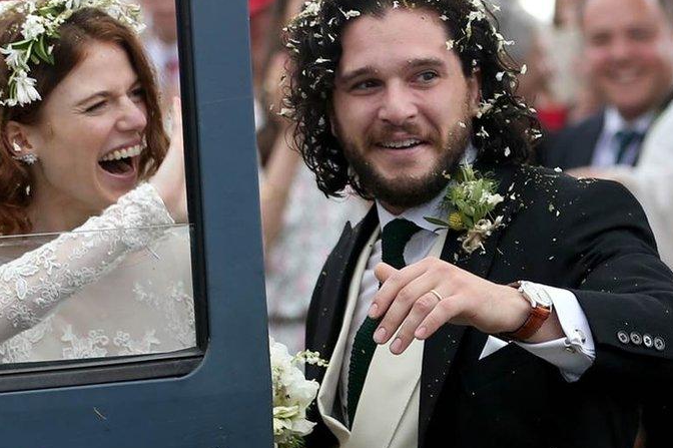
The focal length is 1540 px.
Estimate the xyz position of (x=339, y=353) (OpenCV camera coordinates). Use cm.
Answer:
(0, 24, 281)

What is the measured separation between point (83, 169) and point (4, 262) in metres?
0.22

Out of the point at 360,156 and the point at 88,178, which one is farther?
the point at 360,156

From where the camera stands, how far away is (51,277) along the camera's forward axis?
223cm

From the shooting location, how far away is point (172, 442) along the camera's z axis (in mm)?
2169

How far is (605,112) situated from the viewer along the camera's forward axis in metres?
5.82

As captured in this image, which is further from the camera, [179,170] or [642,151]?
[642,151]

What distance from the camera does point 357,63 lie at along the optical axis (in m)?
2.79

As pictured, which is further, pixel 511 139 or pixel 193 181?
pixel 511 139

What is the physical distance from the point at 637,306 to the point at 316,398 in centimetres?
64

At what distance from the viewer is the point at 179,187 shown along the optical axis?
2.22m

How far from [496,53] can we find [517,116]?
0.13 meters

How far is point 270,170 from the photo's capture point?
4.83 meters

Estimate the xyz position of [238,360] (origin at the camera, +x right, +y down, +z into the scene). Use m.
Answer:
(-0.14, 0.19, 2.18)

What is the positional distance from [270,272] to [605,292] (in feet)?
8.09

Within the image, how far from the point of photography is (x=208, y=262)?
7.13ft

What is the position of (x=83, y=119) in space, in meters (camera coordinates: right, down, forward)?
(-0.40, -0.17, 2.43)

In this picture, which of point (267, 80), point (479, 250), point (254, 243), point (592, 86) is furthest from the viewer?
point (592, 86)

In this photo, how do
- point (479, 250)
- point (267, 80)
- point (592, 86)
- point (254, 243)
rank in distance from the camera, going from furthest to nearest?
point (592, 86), point (267, 80), point (479, 250), point (254, 243)

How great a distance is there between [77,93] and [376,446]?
2.56ft

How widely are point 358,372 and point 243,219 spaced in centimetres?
64

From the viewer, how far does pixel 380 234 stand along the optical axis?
2967mm

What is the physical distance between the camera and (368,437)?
8.64 ft
